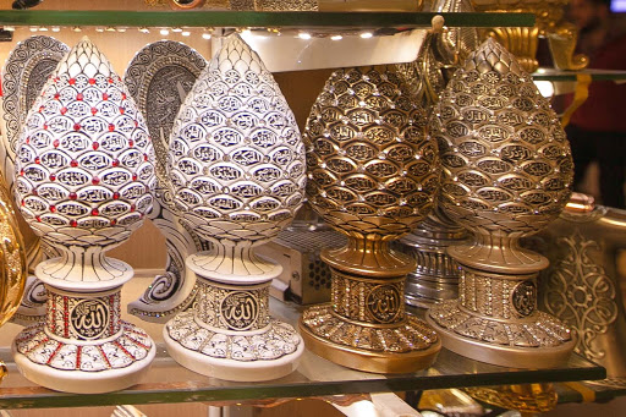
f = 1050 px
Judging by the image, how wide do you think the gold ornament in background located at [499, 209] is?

The width of the gold ornament in background located at [499, 209] is 8.2 cm.

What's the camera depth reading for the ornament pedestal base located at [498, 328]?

The depth of the ornament pedestal base located at [498, 328] is 74.7 cm.

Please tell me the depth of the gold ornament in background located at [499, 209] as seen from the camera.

The gold ornament in background located at [499, 209] lies at roughly 72.9 cm from the camera.

